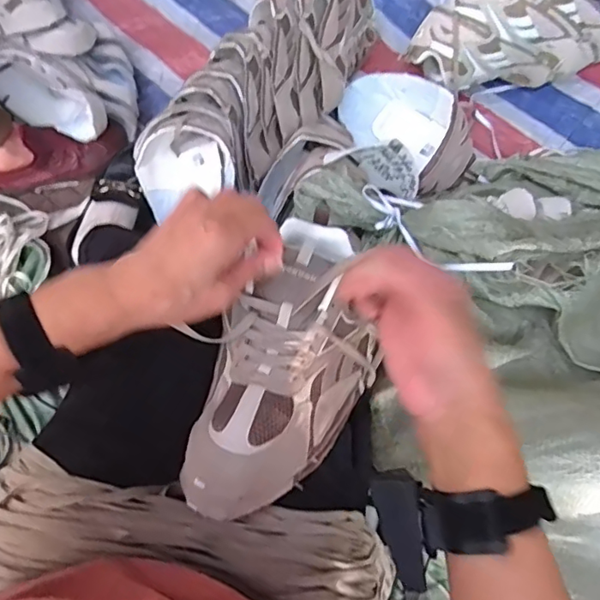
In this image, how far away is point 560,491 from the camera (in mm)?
520

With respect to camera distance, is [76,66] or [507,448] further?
[76,66]

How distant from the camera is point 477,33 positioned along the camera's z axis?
798mm

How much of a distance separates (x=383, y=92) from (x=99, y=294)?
704 mm

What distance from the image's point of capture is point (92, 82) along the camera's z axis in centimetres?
83.6

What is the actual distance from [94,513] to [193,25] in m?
0.90

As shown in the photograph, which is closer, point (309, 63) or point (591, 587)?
point (591, 587)

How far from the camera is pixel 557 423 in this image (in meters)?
0.54

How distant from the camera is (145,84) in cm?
97.5

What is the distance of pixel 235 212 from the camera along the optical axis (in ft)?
1.29

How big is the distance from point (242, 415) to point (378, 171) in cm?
51.5

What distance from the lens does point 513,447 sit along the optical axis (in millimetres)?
329

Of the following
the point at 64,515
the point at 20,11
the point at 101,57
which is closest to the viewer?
the point at 64,515

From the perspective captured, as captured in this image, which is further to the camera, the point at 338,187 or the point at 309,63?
the point at 309,63

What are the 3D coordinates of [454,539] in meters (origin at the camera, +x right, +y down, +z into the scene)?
(0.095, 0.147, 0.334)

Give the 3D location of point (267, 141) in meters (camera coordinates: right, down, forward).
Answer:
(-0.052, -0.248, 0.826)

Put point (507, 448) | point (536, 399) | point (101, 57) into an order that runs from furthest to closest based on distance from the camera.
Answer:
point (101, 57) > point (536, 399) > point (507, 448)

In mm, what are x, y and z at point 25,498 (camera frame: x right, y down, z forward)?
(-215, 155, 420)

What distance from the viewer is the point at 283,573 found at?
1.336 ft

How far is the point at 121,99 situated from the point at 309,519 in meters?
0.73

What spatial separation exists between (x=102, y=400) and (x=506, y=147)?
2.532 ft

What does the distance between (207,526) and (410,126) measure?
709mm

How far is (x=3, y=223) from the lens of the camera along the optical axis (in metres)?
0.85
